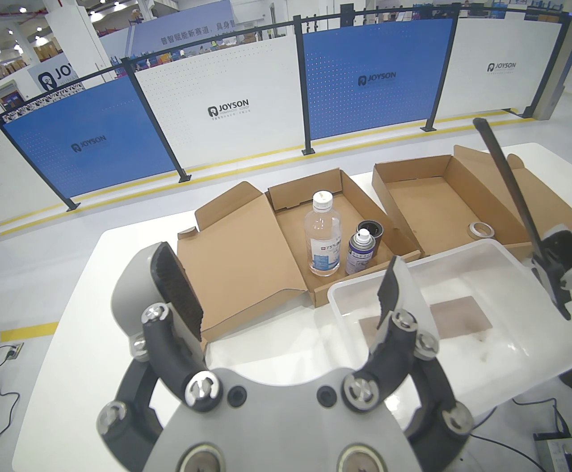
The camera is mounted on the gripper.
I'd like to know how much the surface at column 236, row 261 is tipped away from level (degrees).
15
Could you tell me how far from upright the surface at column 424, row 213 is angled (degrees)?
89
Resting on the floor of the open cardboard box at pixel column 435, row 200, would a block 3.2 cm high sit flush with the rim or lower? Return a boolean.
True
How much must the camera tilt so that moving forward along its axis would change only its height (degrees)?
43
